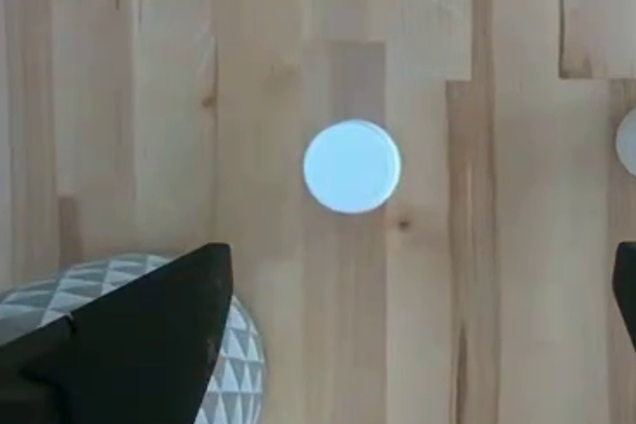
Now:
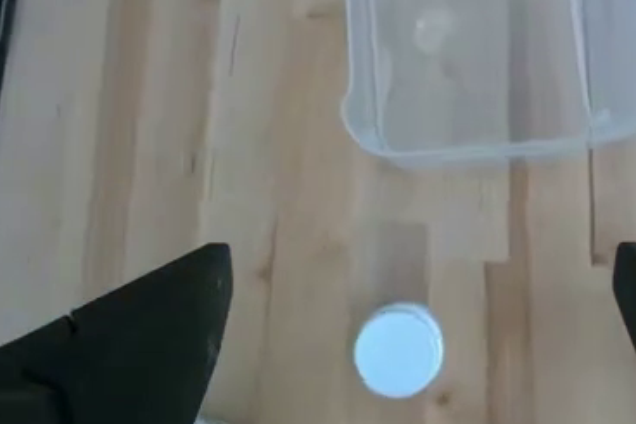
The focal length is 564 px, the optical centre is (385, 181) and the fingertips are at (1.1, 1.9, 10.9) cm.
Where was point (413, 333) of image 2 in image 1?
[368, 144]
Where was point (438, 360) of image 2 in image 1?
[396, 176]
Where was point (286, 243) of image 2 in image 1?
[229, 69]
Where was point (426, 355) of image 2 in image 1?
[383, 168]
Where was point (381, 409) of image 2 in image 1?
[338, 231]
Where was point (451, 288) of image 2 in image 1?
[411, 108]
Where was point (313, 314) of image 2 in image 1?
[265, 143]
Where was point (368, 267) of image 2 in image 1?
[322, 90]
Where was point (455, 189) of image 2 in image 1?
[413, 4]
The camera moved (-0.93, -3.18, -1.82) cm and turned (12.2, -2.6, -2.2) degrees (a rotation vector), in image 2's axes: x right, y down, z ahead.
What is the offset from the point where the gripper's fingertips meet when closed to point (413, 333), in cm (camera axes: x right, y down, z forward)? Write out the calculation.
Same point in image 1: (368, 144)
Lens distortion: small
With the camera's turn undone = (368, 144) rotated by (-12.2, 2.6, 2.2) degrees = (393, 265)
Parallax in y = 265 - 333 = -68 px
Pixels from centre = 265 - 181 = 84 px
Depth = (focal length × move down - pixels from centre × move ahead) / parallax = (564 × (-3.18) - 84 × (-1.82)) / (-68) = (-1793.52 - (-152.88)) / (-68) = -1640.64 / (-68) = 24.1 cm
Right of the camera = (x - centre x) × depth / focal length = (413 - 385) × 24.1 / 564 = 1.2 cm
Down from the camera = (y - centre y) × depth / focal length = (333 - 181) × 24.1 / 564 = 6.5 cm
Offset = (right, down, depth) - fingertips = (1.2, 6.5, 24.1) - (1.1, 1.9, 10.9) = (0.1, 4.6, 13.2) cm
Would closing now pinch that exact spot? no
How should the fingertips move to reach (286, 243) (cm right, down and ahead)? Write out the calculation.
Same point in image 1: (229, 69)
Lens distortion: small
With the camera's turn undone = (229, 69) rotated by (-12.2, 2.6, 2.2) degrees = (261, 186)
Parallax in y = 186 - 243 = -57 px
Pixels from centre = 186 - 181 = 5 px
Depth = (focal length × move down - pixels from centre × move ahead) / parallax = (564 × (-3.18) - 5 × (-1.82)) / (-57) = (-1793.52 - (-9.1)) / (-57) = -1784.42 / (-57) = 31.3 cm
Right of the camera = (x - centre x) × depth / focal length = (286 - 385) × 31.3 / 564 = -5.5 cm
Down from the camera = (y - centre y) × depth / focal length = (243 - 181) × 31.3 / 564 = 3.4 cm
Offset = (right, down, depth) - fingertips = (-5.5, 3.4, 31.3) - (1.1, 1.9, 10.9) = (-6.6, 1.5, 20.4) cm
Would closing now pinch that exact spot? no
